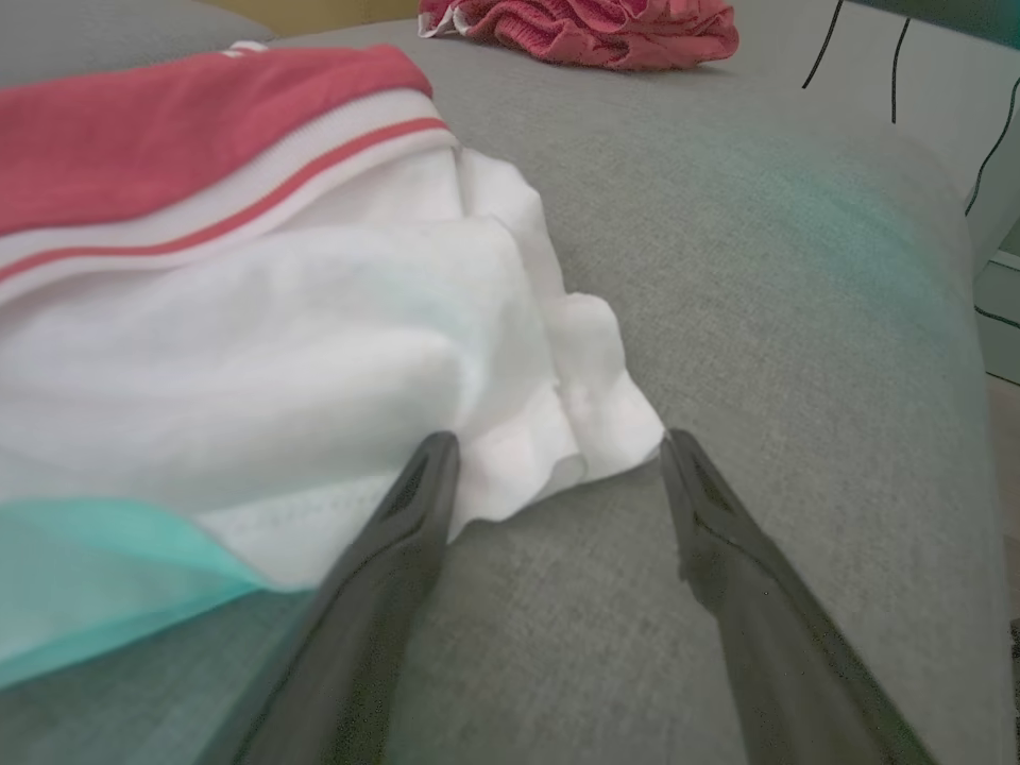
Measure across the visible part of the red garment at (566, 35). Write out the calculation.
Real span: about 21.4 cm
Endpoints: (422, 35), (737, 35)
Span in the image = 737 - 422 = 315 px
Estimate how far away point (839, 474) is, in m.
0.127
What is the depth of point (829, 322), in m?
0.166
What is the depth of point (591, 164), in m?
0.206
